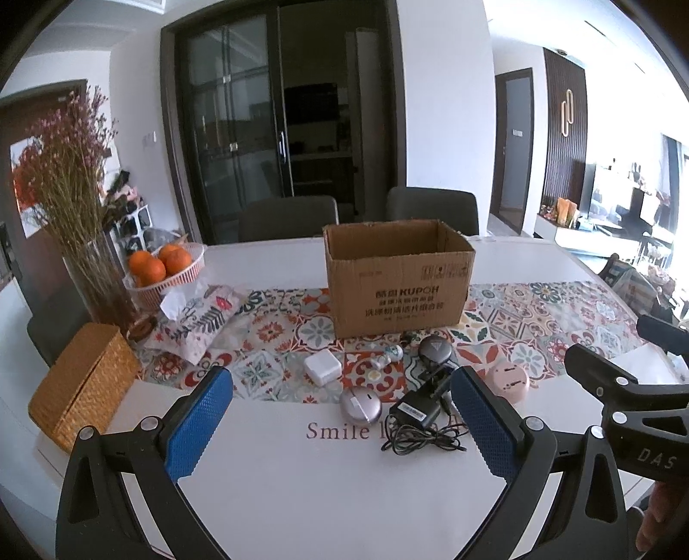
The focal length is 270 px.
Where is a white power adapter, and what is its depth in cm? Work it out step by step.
Location: (324, 368)
Edge pixels: (316, 353), (331, 381)
Size in the image = √((331 - 316)² + (381 - 353)²) = 32 px
Actual size ≈ 4.7 cm
Depth = focal length · actual size / size in the image = 270 · 4.7 / 32 = 39.7 cm
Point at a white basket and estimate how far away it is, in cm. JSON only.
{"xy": [149, 296], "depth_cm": 52.1}
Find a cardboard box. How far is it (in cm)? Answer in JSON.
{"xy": [395, 277], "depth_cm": 38.8}
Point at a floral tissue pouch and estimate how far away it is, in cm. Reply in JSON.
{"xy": [204, 315], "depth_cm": 44.2}
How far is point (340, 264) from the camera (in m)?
0.365
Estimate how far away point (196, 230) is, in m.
1.755
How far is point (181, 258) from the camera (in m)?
0.556
